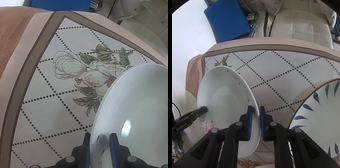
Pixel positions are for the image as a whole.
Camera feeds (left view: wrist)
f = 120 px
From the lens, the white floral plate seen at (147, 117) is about 5.4 inches away.
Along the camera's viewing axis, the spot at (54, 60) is 7.0 inches out.
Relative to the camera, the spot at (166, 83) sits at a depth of 5.7 inches.
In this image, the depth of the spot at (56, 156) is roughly 5.7 inches.
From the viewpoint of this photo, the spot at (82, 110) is 6.6 inches away.
